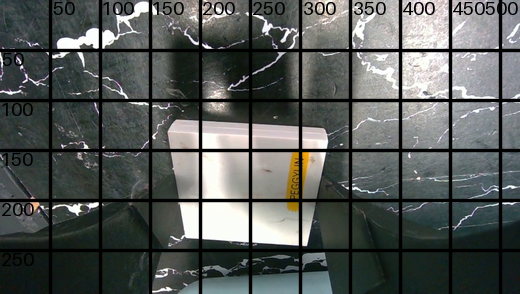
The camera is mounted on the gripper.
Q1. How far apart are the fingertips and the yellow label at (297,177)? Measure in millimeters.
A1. 30 millimetres

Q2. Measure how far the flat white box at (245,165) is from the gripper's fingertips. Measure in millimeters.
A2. 19 millimetres

